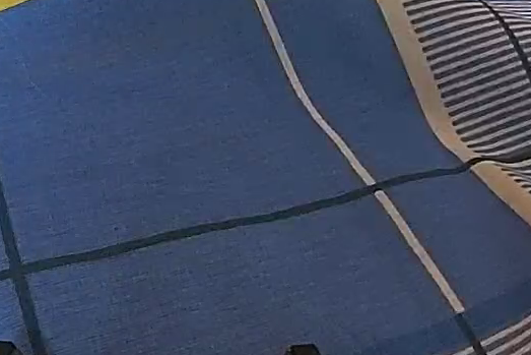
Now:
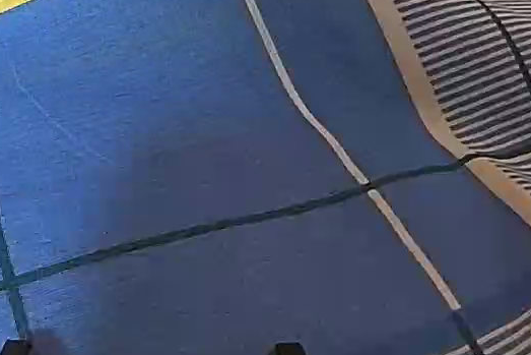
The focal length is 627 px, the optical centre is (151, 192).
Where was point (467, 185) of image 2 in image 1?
[473, 189]
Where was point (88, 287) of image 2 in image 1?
[96, 281]
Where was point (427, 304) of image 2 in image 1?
[433, 306]
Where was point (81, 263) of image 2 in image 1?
[89, 258]
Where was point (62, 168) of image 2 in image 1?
[71, 163]
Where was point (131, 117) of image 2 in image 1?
[140, 114]
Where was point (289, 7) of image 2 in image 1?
[299, 8]
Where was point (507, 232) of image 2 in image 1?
[511, 236]
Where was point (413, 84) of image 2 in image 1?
[421, 87]
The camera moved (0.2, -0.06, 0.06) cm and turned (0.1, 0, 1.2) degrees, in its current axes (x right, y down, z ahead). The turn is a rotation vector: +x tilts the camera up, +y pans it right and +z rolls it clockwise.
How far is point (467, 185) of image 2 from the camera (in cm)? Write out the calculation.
Match in image 1: (473, 189)
Lens distortion: too large to triangulate
Depth by eye ≈ 16.4 cm
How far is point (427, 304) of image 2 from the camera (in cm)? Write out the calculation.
Match in image 1: (433, 306)
Lens distortion: too large to triangulate
Depth by eye ≈ 13.8 cm
